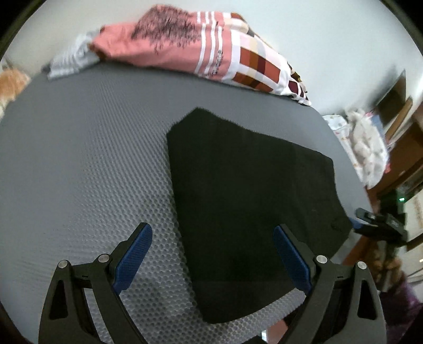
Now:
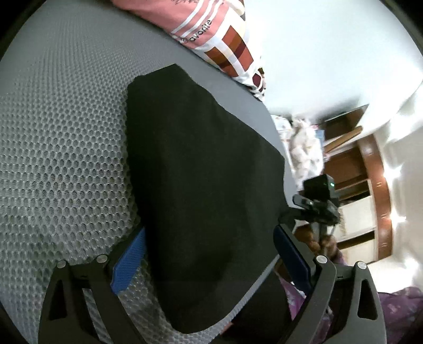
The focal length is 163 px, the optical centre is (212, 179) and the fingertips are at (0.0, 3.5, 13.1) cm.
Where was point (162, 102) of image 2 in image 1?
[192, 142]
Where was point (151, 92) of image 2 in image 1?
[183, 137]
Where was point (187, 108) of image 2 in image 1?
[213, 141]
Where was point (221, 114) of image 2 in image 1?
[247, 138]
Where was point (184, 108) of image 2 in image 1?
[211, 141]
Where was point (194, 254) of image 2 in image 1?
[223, 258]
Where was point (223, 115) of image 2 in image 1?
[250, 138]
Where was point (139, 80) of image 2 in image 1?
[174, 128]
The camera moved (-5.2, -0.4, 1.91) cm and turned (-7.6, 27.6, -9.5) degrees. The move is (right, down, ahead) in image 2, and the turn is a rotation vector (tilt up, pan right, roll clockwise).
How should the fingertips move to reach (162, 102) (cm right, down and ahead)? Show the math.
In image 1: (192, 142)
Lens distortion: too large to triangulate
Depth ≈ 11.8 cm
Right of the camera ≈ -4.0 cm
Down from the camera ≈ -6.2 cm
From the fingertips = (right, down, depth) − fingertips = (-4.0, -6.2, 11.8) − (0.0, 3.5, 13.1) = (-4.0, -9.7, -1.3) cm
Between the fingers? no
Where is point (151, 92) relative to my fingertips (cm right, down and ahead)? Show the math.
In image 1: (183, 137)
Lens distortion: too large to triangulate
Depth ≈ 11.7 cm
Right of the camera ≈ -5.1 cm
Down from the camera ≈ -7.3 cm
From the fingertips = (right, down, depth) − fingertips = (-5.1, -7.3, 11.7) − (0.0, 3.5, 13.1) = (-5.1, -10.8, -1.4) cm
Between the fingers? no
